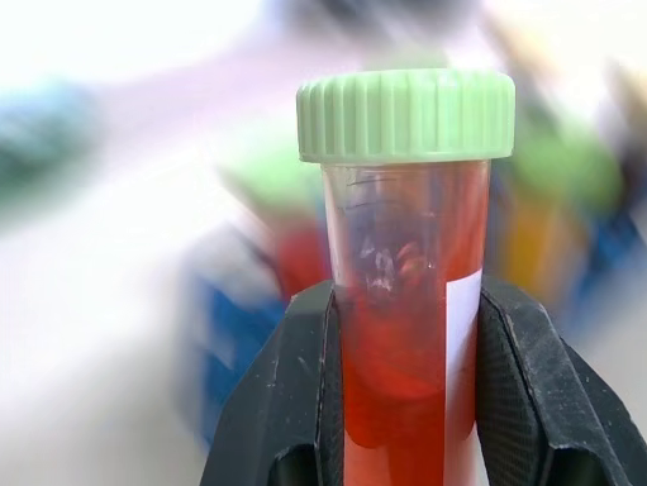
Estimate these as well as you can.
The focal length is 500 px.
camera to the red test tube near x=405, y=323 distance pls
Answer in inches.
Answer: In this image, the depth of the red test tube near x=405, y=323 is roughly 3.0 inches.
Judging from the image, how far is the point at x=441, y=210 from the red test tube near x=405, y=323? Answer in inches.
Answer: The estimated distance from the red test tube near x=405, y=323 to the point at x=441, y=210 is 0.7 inches.
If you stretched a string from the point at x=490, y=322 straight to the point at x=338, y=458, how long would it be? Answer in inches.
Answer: As the crow flies, the point at x=490, y=322 to the point at x=338, y=458 is 1.2 inches.
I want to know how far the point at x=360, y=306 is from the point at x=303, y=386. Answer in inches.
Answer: The distance separating the point at x=360, y=306 and the point at x=303, y=386 is roughly 0.8 inches.
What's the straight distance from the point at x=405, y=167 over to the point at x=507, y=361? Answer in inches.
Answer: Straight-line distance, the point at x=405, y=167 to the point at x=507, y=361: 1.2 inches.
